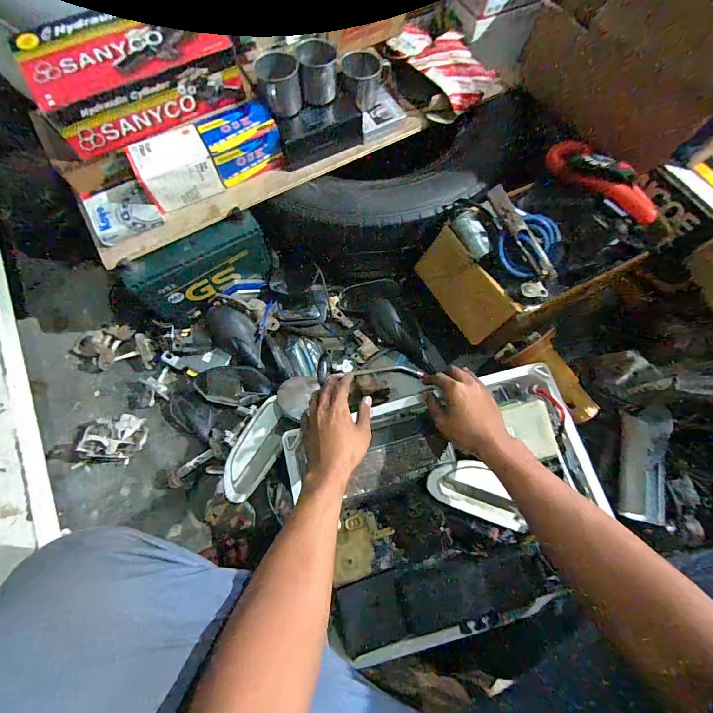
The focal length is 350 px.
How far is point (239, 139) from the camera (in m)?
0.534
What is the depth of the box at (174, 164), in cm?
54.4
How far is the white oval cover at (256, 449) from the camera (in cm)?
62.4
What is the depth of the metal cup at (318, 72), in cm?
55.9
